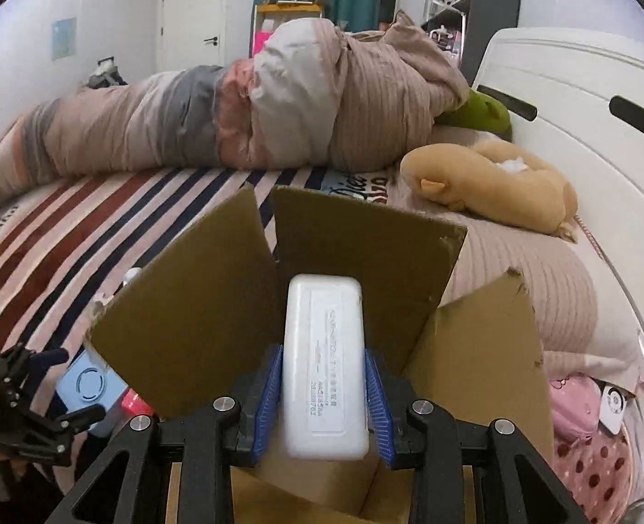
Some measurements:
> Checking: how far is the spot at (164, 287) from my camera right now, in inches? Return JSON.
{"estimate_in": 5.1}
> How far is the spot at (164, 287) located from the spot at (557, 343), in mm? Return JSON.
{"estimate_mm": 360}
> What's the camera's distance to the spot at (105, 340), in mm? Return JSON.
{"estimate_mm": 94}
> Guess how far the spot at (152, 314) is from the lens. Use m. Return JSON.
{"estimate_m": 0.121}
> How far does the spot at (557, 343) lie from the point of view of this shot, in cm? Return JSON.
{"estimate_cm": 22.0}
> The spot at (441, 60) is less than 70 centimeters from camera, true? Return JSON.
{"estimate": true}
